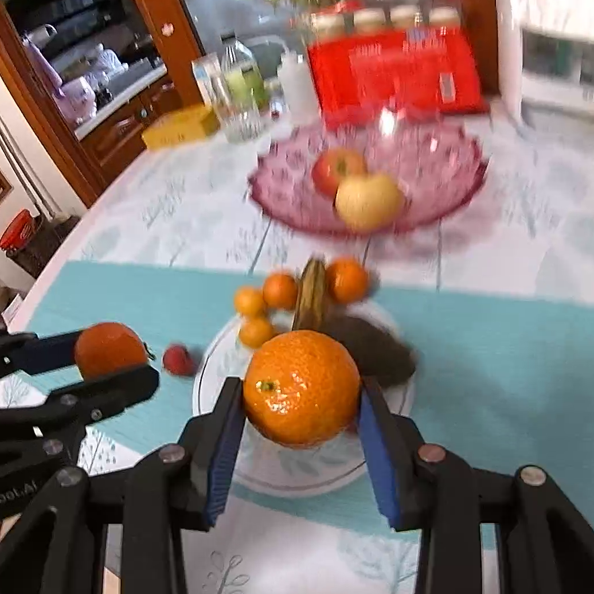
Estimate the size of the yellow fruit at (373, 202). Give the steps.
Real size ≈ 7.6 cm
Opposite edges: (334, 206), (405, 200)
Apparent size = √((405 − 334)² + (206 − 200)²) = 71 px
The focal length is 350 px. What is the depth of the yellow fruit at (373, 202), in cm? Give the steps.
Distance from the camera = focal length × real size / apparent size = 350 × 7.6 / 71 = 37.5 cm
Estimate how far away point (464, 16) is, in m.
0.411
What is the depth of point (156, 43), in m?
0.676
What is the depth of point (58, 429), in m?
0.096
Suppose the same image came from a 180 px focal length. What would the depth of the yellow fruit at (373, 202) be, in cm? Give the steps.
Distance from the camera = focal length × real size / apparent size = 180 × 7.6 / 71 = 19.3 cm
